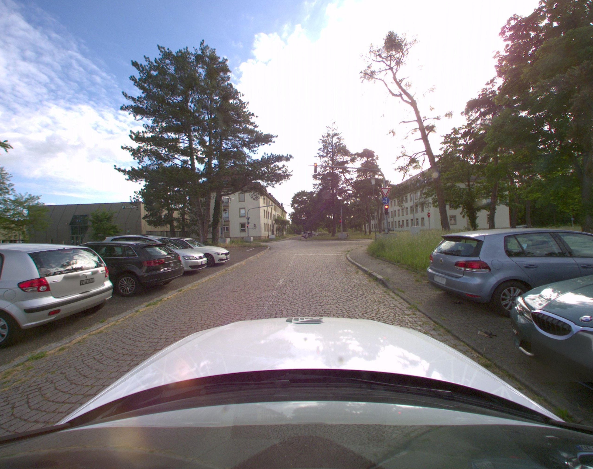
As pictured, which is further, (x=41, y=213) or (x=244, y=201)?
(x=244, y=201)

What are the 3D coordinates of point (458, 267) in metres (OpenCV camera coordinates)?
(3.07, 0.61, 4.23)

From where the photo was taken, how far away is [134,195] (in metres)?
24.4

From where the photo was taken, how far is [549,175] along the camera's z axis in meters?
17.0

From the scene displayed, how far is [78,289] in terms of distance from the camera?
4.14 metres

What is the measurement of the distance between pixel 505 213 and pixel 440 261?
208 ft

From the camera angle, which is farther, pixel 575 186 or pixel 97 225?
pixel 97 225

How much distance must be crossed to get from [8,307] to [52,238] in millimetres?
74762

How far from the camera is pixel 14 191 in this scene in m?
30.4

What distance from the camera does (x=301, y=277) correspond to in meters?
7.70

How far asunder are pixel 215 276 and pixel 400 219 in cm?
7105

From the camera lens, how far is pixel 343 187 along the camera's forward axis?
42.2 metres

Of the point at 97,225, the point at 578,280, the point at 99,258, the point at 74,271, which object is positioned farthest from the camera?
the point at 97,225

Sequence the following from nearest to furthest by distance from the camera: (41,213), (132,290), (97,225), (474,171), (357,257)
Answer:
(132,290) < (357,257) < (474,171) < (41,213) < (97,225)

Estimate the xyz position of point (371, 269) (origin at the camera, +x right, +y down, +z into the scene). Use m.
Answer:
(2.72, 1.26, 8.18)

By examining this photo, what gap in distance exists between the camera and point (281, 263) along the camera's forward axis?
11.6 meters

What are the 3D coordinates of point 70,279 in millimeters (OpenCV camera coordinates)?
(-3916, 777, 4025)

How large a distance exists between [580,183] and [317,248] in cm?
1913

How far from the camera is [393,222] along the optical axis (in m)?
75.8

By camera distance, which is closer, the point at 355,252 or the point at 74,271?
the point at 74,271

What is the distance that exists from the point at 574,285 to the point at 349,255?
37.3 feet

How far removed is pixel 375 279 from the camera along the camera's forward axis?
23.4ft

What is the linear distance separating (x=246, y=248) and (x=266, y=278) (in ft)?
55.4
